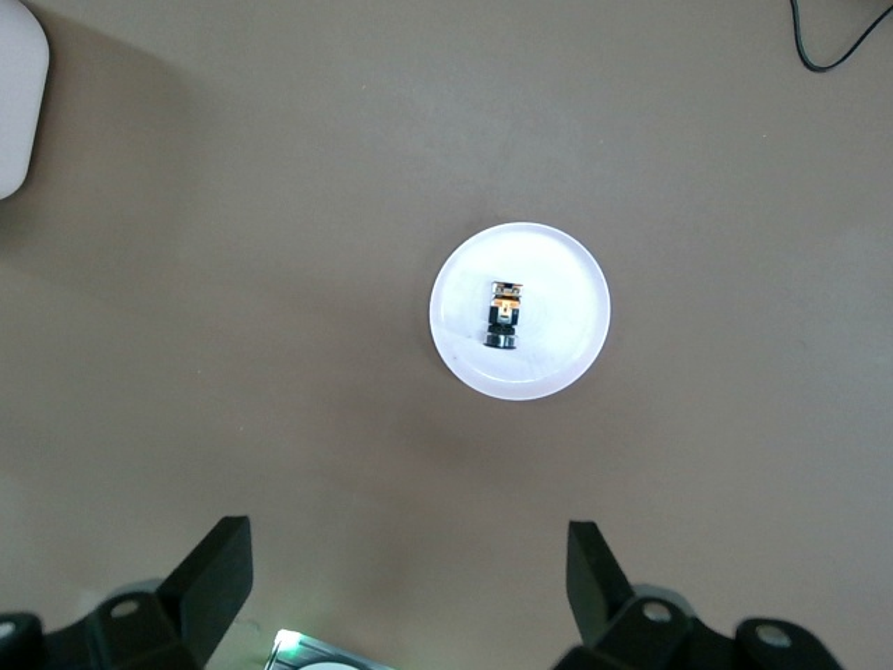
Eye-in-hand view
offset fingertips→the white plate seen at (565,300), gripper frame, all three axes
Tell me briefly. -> About 13.6 cm to the right, 5.1 cm up and 41.2 cm forward.
